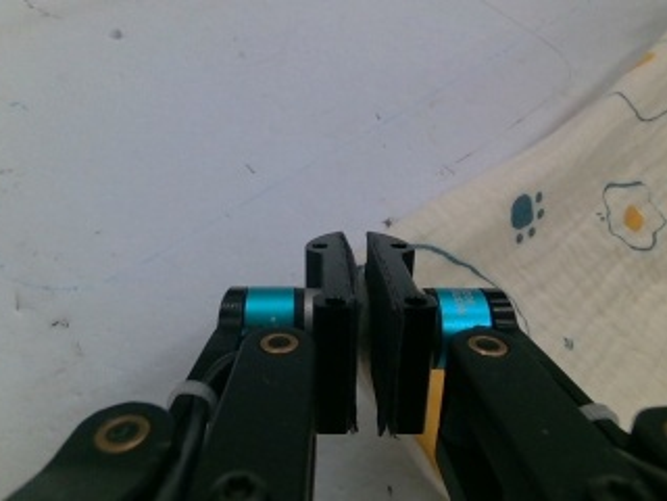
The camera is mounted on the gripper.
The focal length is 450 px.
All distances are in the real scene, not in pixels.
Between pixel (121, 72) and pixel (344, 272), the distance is 161 mm.
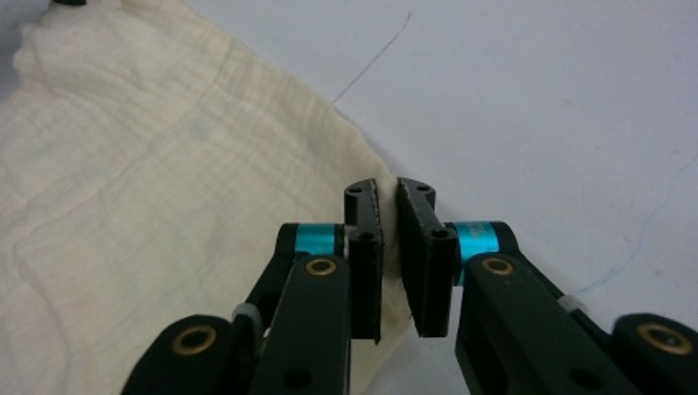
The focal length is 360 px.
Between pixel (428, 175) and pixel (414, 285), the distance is 65 mm.
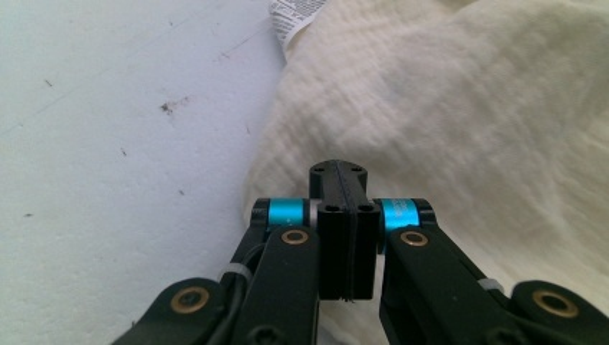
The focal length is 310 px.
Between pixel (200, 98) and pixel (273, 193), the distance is 67 mm.
